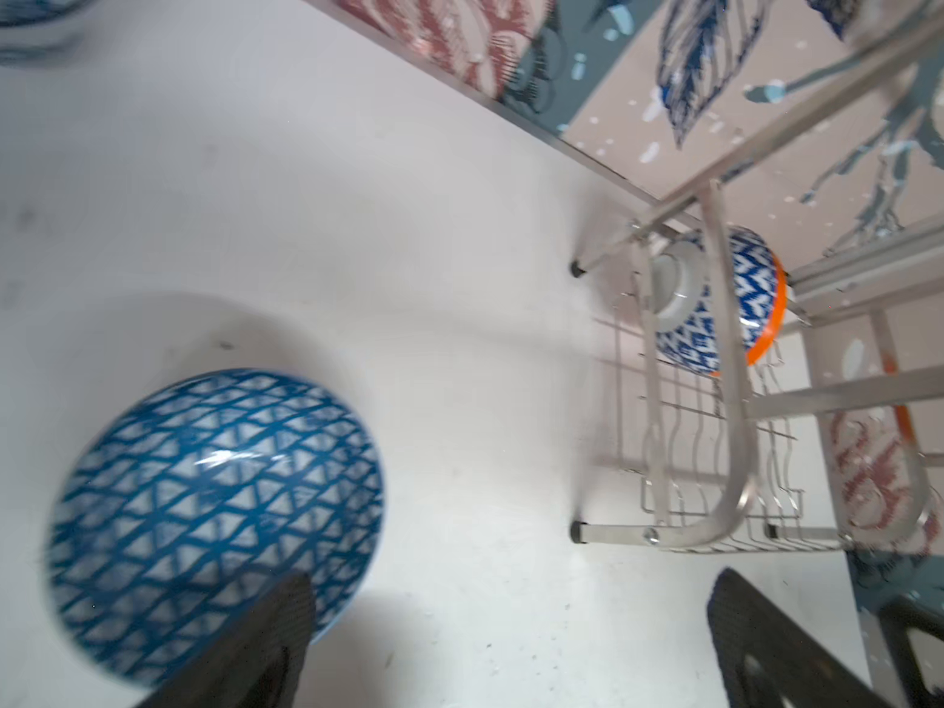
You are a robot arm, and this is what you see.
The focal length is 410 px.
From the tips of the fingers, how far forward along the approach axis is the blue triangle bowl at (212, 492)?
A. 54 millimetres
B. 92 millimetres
B
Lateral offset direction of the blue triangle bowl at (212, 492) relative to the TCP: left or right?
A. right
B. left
B
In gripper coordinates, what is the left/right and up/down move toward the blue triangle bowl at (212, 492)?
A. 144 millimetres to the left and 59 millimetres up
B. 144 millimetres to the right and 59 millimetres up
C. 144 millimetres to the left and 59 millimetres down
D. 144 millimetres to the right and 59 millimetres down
C
